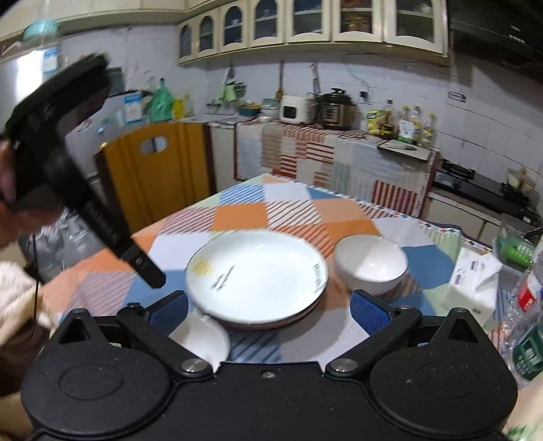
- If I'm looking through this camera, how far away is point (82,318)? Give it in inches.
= 2.6
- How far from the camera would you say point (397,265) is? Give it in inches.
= 14.4
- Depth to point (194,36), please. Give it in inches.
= 70.3
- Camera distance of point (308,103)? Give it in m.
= 1.588
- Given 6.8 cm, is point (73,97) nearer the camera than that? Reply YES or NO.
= NO
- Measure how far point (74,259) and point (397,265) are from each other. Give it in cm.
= 152.4
